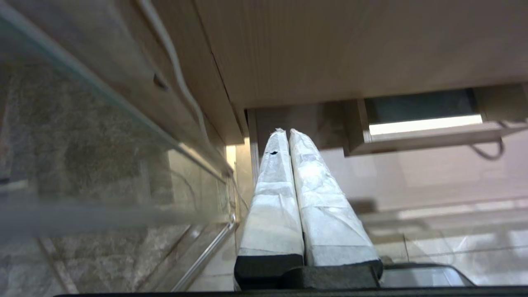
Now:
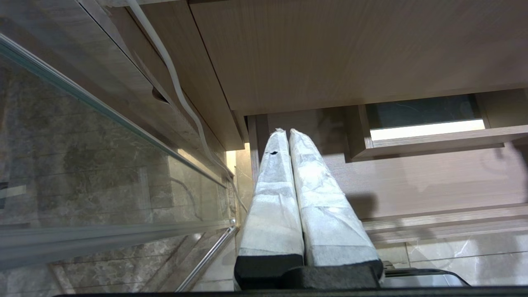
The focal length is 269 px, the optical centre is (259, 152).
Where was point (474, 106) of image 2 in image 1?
[473, 101]
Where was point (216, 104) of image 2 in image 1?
[216, 95]
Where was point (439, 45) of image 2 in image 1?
[435, 36]
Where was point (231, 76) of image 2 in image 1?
[231, 66]
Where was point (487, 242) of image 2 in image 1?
[485, 238]
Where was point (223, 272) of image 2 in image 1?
[223, 267]
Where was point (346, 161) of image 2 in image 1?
[345, 155]
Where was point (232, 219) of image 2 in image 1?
[232, 214]
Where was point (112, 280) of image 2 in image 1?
[113, 275]
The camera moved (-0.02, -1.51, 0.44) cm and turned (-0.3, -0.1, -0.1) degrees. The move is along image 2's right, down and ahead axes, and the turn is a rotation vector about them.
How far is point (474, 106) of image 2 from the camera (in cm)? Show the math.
Same point in image 1: (473, 101)
Lens distortion: too large to triangulate
Estimated depth ≈ 63.7 cm
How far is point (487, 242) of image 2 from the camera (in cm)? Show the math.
Same point in image 1: (485, 238)
Lens distortion: too large to triangulate
Estimated depth ≈ 77.0 cm
